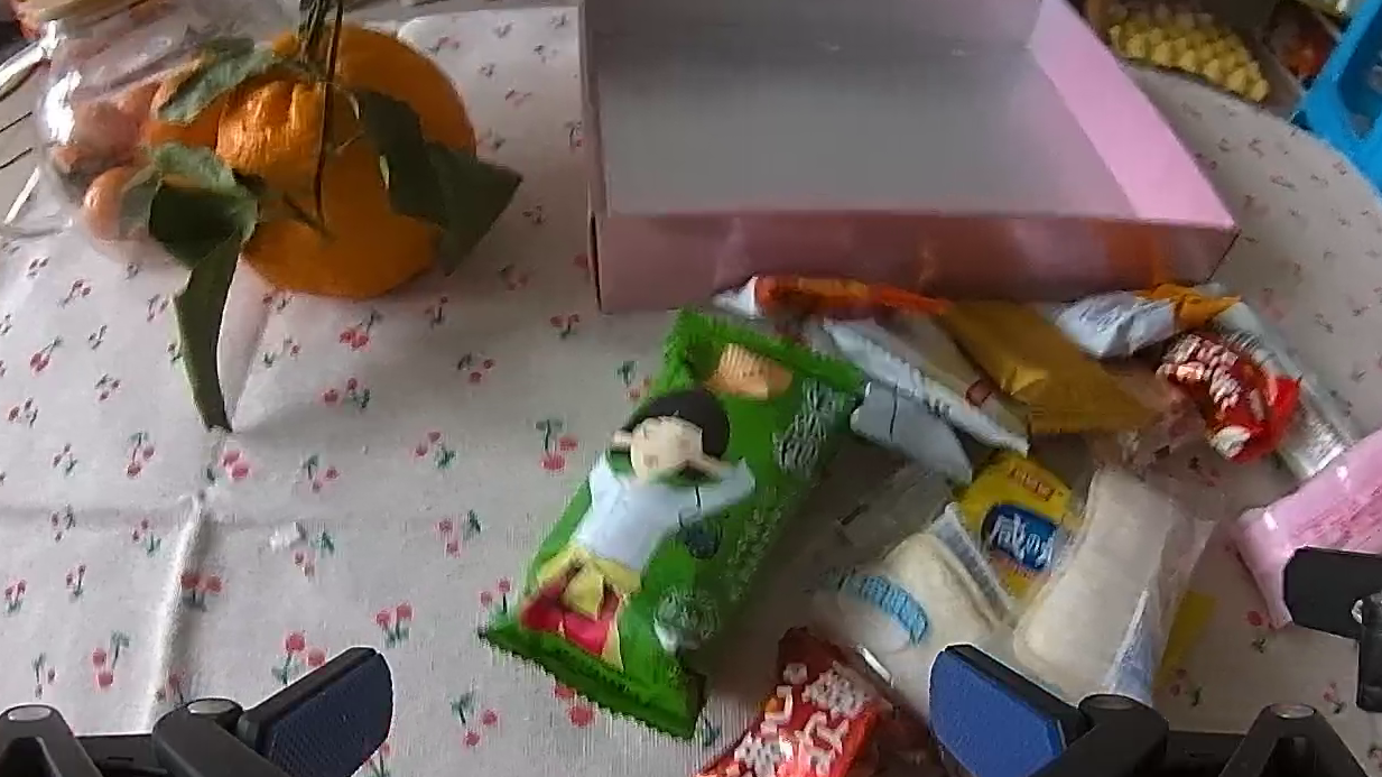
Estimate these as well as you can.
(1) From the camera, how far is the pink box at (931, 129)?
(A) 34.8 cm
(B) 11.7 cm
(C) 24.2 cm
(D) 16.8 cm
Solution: A
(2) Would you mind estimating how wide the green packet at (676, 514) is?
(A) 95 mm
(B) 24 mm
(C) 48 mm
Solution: C
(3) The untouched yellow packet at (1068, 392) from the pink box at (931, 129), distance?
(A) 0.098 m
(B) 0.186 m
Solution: B
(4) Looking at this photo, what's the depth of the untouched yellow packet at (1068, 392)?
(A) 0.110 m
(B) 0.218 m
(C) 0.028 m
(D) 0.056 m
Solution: B
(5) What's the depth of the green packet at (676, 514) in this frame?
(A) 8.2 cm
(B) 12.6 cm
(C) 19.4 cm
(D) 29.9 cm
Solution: C
